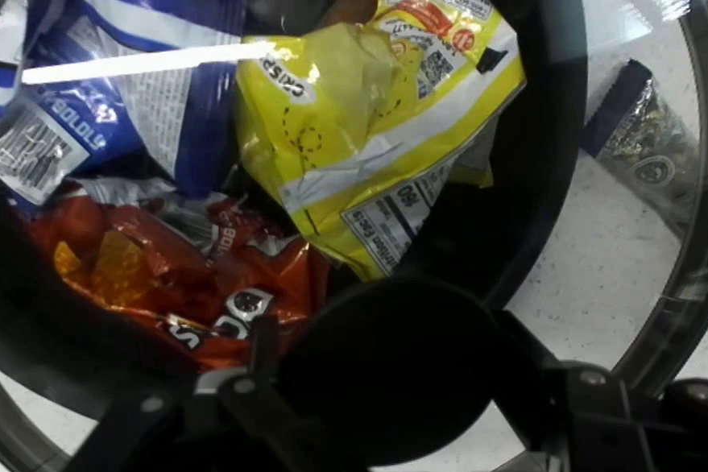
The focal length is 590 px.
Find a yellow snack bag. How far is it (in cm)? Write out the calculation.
Pixel: (370, 97)
Edges: (278, 37), (454, 160)
Size in the image = sqrt((454 - 278)**2 + (160 - 37)**2) = 215 px
True size ~ 7.5 cm
Distance = focal length * true size / size in the image = 590 * 7.5 / 215 = 20.6 cm
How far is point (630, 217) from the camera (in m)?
0.325
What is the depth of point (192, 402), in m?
0.120
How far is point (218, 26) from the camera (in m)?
0.182
